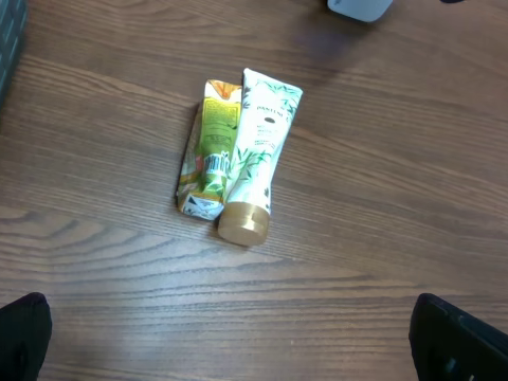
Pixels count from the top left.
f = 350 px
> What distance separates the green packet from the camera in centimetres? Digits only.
31.1
